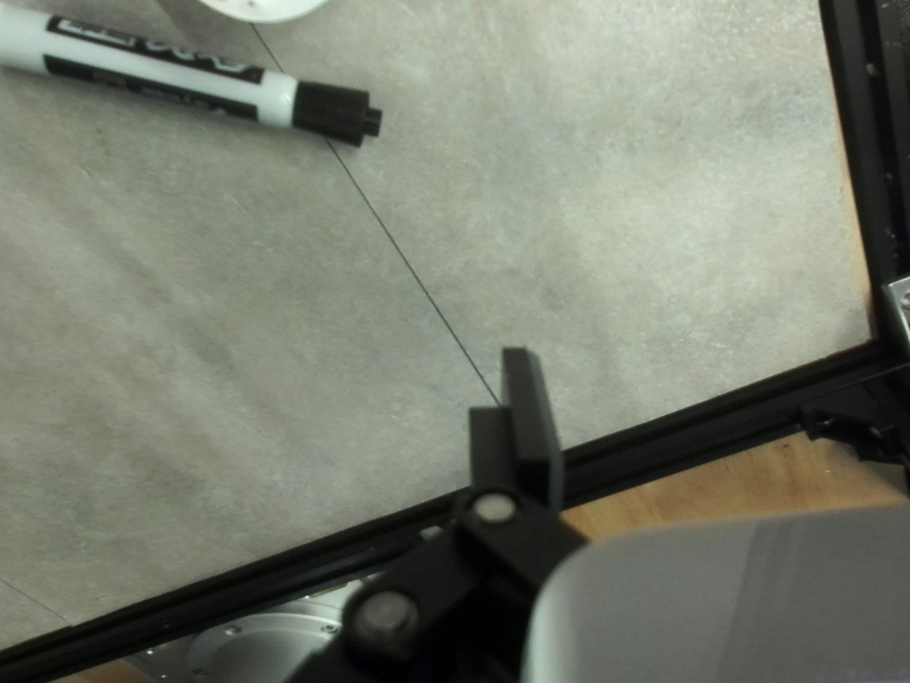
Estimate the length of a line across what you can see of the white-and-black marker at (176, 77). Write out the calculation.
Real span: about 1.5 cm
Edges: (171, 101), (184, 49)
Span in pixels = sqrt((184 - 171)^2 + (101 - 49)^2) = 54 px
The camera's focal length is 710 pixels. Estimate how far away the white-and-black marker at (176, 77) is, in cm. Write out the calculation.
Distance from the camera = focal length * real span / span in pixels = 710 * 1.5 / 54 = 19.7 cm
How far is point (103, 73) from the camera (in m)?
0.206
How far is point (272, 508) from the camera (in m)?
0.343
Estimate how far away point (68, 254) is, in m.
0.255
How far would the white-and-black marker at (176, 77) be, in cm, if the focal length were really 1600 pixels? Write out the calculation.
Distance from the camera = focal length * real span / span in pixels = 1600 * 1.5 / 54 = 44.4 cm
